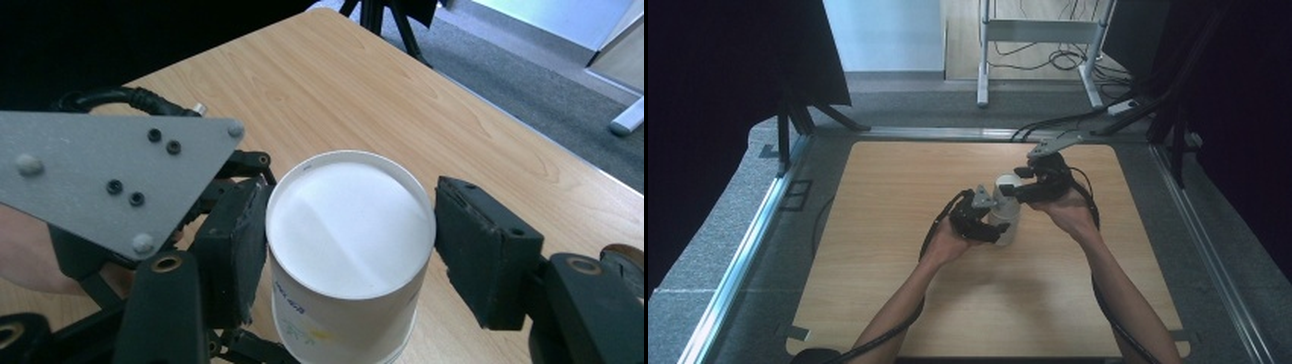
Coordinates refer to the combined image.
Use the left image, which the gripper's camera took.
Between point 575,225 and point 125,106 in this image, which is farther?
point 125,106

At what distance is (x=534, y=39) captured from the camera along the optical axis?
1.497m

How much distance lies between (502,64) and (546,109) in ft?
1.004

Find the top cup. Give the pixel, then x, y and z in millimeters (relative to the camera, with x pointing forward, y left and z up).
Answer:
(350,227), at (95, -8, -13)

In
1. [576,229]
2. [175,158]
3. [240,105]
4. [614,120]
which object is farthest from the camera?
[614,120]

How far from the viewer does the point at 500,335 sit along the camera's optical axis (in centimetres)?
25.8

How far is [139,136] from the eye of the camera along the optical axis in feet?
0.370

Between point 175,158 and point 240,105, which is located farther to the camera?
point 240,105

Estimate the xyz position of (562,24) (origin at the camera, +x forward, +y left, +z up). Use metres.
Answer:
(1.407, -1.038, 0.674)

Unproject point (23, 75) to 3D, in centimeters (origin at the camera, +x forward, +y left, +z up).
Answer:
(93.8, 85.1, 30.5)

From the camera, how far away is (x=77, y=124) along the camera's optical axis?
10.6cm

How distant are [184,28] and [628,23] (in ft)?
5.856

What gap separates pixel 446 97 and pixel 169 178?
0.391 m

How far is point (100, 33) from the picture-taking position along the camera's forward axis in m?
0.996

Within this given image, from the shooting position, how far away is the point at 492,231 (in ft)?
0.240

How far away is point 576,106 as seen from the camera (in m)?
1.283

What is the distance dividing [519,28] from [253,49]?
153.0cm

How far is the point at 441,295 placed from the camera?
0.913 ft
